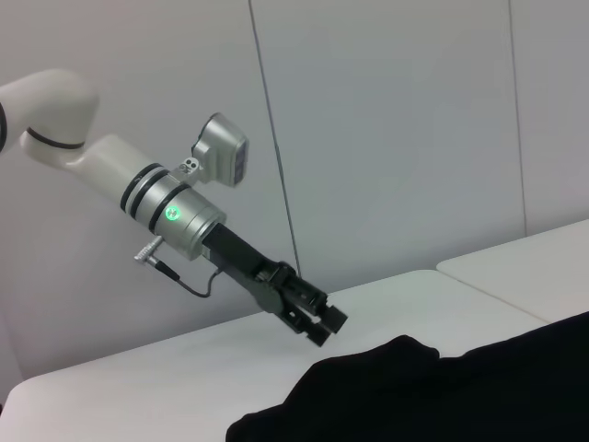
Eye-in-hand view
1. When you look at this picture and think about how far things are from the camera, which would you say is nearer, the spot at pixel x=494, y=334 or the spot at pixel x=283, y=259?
spot at pixel x=494, y=334
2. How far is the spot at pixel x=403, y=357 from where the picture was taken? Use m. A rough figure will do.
0.57
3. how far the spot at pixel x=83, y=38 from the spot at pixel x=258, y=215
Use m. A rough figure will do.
0.32
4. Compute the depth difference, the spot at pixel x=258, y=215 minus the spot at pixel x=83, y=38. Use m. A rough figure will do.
0.11
